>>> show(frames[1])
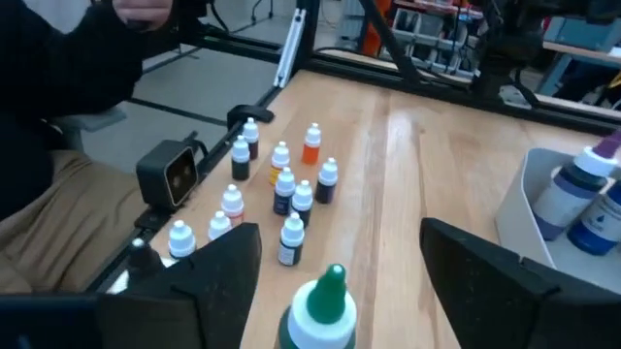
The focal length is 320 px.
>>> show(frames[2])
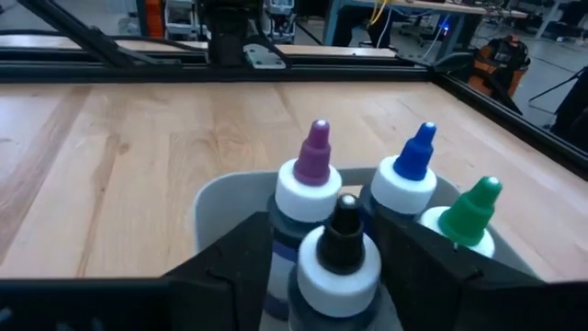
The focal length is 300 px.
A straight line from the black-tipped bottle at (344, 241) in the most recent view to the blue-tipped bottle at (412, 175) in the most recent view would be 6 centimetres long.
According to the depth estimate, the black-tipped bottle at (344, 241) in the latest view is 8 centimetres from the camera.
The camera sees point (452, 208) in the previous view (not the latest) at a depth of 35 centimetres.
